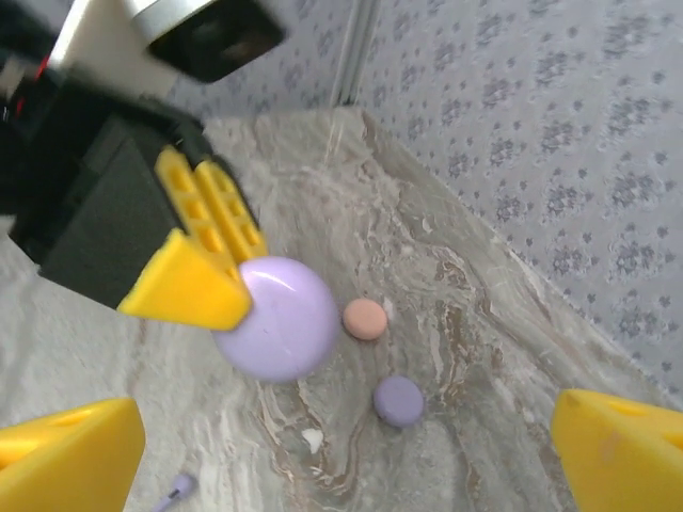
Question: Could you estimate how far point (x=312, y=286) is from the camera in cm?
Answer: It's roughly 15.3cm from the lens.

Question: Estimate the distance from the camera to point (x=416, y=310). Answer in cm.
Answer: Around 50.6cm.

Question: What's the distance from my viewpoint to point (x=657, y=51) in cm?
Answer: I'd estimate 44.9cm.

Question: Give the depth of point (x=593, y=456) relative to the camera. Answer in cm.
Answer: It's 8.0cm away.

Question: Estimate the true distance between point (x=593, y=456) and point (x=312, y=286). Answer in cm.
Answer: Best guess: 9.8cm.

Question: how far away is point (x=52, y=382) from the camera in this shot
Answer in cm.
Answer: Its depth is about 35.5cm.

Question: Is point (x=283, y=374) more remote from the camera than point (x=612, y=418)?
Answer: Yes

Question: I'd like to know the distance between point (x=52, y=382) and point (x=283, y=374). Answer in cm.
Answer: I get 30.8cm.

